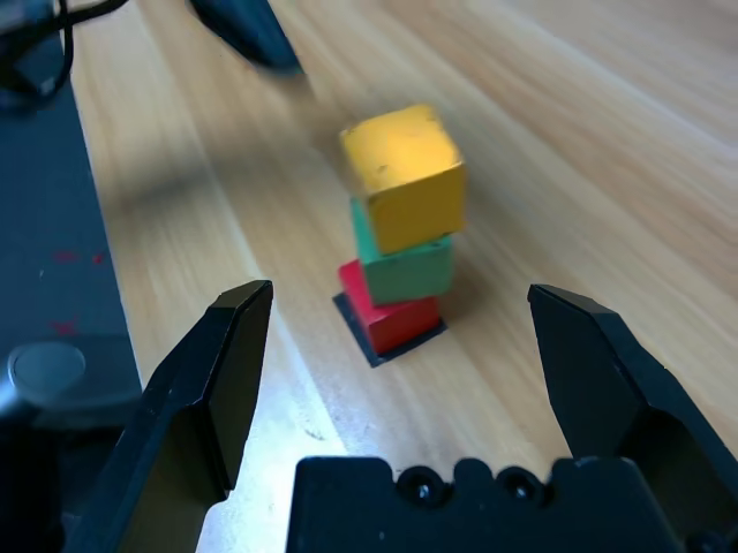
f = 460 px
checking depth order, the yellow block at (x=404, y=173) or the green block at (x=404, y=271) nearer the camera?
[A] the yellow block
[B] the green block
A
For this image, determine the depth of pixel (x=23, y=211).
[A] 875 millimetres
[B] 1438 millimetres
B
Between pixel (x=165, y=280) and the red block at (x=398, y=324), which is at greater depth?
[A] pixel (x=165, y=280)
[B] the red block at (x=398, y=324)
A
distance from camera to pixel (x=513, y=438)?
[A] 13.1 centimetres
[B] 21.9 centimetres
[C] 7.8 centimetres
B
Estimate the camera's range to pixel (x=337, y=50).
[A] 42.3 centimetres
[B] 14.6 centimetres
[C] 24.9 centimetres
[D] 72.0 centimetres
A
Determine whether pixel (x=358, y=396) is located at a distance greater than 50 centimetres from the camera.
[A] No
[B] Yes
A
